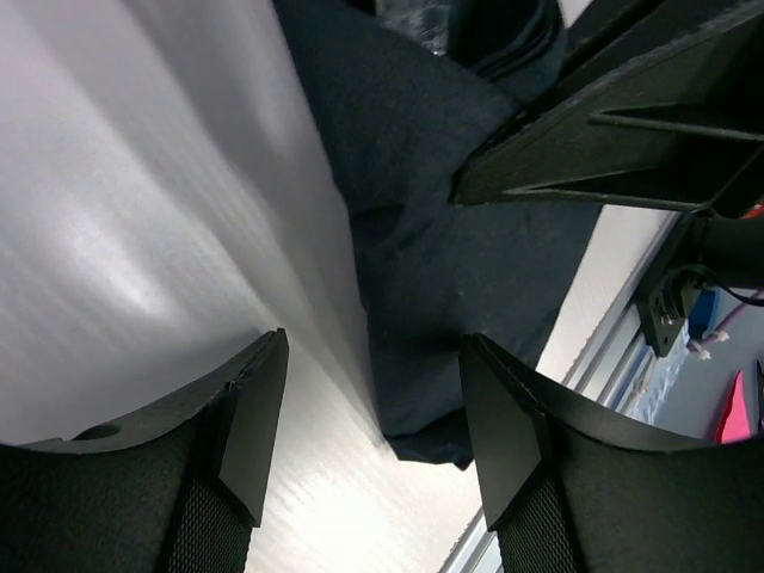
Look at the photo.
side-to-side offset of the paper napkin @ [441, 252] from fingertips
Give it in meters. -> Roughly 0.020 metres right for the paper napkin @ [441, 252].
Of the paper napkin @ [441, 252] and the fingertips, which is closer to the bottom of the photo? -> The fingertips are closer to the bottom edge than the paper napkin @ [441, 252].
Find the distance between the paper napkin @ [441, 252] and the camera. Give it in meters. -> I'd say 0.133 metres.
